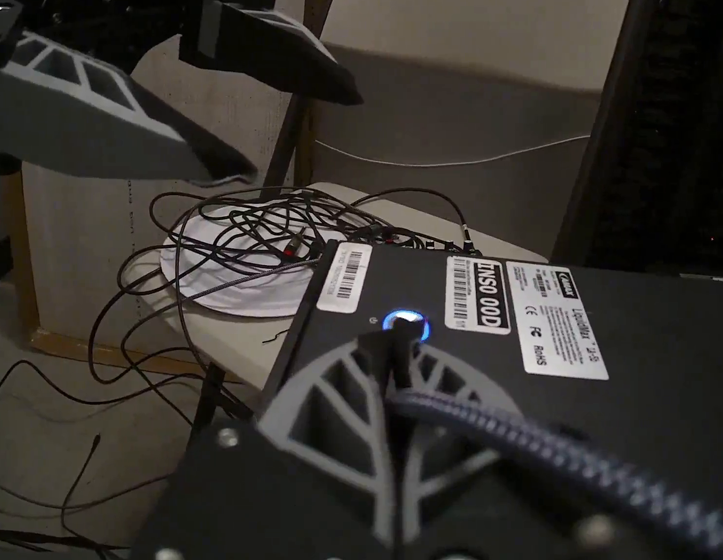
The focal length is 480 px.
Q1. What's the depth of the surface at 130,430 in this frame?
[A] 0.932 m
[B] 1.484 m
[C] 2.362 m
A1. [A] 0.932 m

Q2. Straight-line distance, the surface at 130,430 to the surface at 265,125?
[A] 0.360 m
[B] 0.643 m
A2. [B] 0.643 m

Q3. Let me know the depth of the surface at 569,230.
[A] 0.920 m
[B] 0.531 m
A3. [B] 0.531 m

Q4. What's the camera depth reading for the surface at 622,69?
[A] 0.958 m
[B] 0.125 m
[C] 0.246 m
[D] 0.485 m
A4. [D] 0.485 m

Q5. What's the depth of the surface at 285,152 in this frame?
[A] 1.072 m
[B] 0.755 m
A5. [B] 0.755 m

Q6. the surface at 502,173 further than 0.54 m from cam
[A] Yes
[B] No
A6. [A] Yes

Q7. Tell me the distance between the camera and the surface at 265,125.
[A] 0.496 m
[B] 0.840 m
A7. [B] 0.840 m

